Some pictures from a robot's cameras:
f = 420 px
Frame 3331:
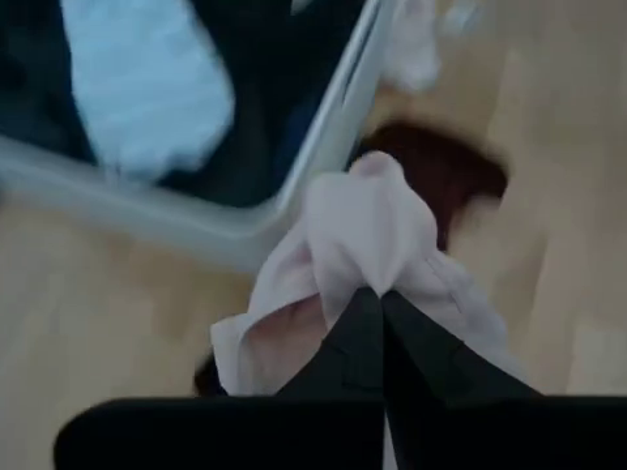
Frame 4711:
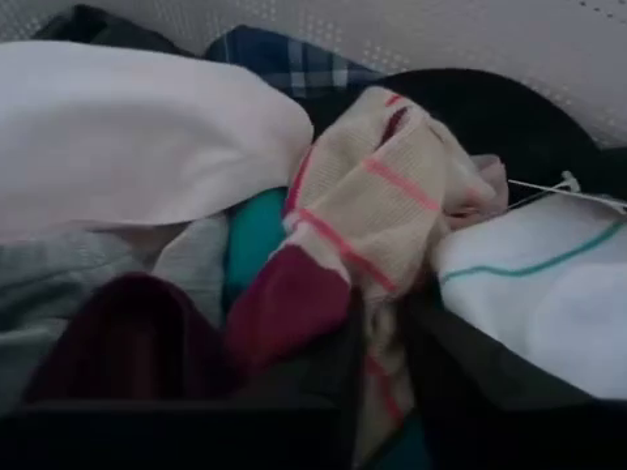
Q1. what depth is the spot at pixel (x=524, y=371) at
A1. 63 millimeters.

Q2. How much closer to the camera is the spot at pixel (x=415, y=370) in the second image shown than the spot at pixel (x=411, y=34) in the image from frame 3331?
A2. 381 millimeters.

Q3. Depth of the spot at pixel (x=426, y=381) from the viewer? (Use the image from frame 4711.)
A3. 84 millimeters.

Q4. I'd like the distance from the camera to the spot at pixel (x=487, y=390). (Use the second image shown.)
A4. 58 millimeters.

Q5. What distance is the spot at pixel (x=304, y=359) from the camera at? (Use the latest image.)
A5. 69 millimeters.

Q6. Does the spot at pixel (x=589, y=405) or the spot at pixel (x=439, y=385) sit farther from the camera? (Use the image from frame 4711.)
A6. The spot at pixel (x=439, y=385).

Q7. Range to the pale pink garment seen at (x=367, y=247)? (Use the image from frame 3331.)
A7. 117 millimeters.

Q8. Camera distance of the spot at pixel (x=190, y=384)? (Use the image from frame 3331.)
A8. 384 millimeters.

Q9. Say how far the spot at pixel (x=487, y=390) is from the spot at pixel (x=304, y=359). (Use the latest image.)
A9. 28 millimeters.

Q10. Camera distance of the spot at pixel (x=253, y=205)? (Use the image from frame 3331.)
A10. 225 millimeters.

